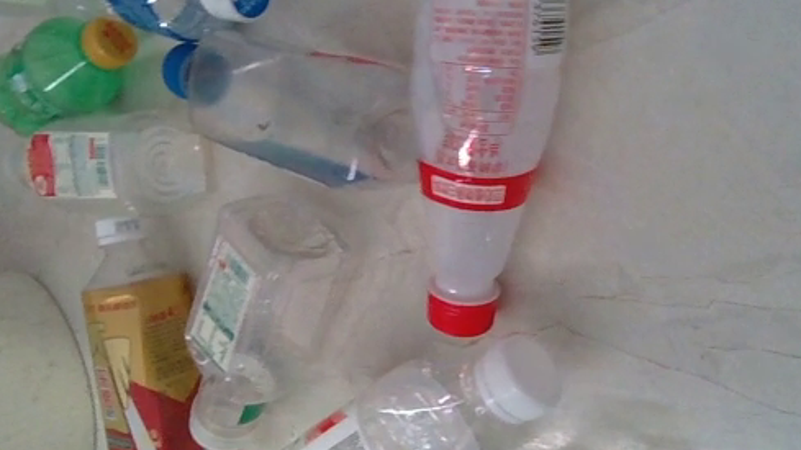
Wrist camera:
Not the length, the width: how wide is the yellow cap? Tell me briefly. I'd estimate 3.1 cm.
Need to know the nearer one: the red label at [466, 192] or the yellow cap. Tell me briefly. The red label, it seems.
